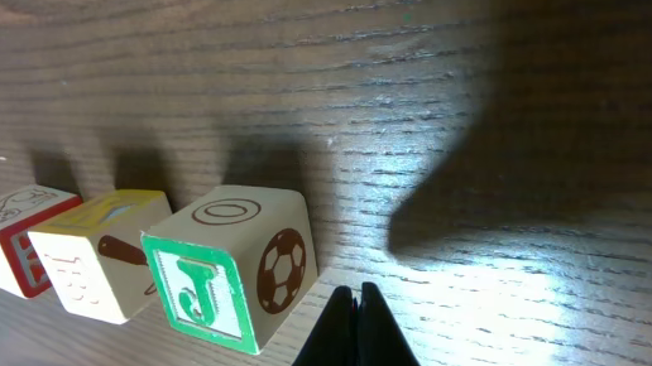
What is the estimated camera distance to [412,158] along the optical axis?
0.299 feet

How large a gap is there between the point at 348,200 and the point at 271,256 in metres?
0.024

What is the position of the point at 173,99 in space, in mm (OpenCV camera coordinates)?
(-43, -24, 119)

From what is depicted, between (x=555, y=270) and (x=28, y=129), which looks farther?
(x=28, y=129)

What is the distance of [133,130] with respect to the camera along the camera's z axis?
0.436 feet

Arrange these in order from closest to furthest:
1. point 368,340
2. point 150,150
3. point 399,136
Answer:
point 368,340 < point 399,136 < point 150,150

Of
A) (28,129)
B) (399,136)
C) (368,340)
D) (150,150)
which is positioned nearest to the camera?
(368,340)

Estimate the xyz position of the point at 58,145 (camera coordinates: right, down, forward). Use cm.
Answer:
(-9.9, -1.4, 15.7)

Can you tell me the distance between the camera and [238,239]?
0.092m

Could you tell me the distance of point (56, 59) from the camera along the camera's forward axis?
13.7 centimetres

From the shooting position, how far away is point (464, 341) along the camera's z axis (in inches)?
4.16

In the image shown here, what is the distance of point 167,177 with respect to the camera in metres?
0.134

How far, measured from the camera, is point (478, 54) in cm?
7.6

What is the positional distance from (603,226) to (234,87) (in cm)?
9.0

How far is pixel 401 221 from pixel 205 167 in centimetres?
6.1

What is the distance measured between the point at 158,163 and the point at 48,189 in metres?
0.068

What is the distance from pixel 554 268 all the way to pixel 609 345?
2.2 centimetres

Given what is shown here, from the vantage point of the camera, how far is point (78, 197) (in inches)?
6.47

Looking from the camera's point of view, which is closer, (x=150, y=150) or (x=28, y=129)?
(x=150, y=150)

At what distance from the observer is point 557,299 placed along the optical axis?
0.089 meters

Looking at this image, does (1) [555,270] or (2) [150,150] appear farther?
(2) [150,150]

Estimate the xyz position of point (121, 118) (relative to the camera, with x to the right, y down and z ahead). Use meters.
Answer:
(-0.065, -0.021, 0.133)

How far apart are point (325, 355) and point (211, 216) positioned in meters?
0.051
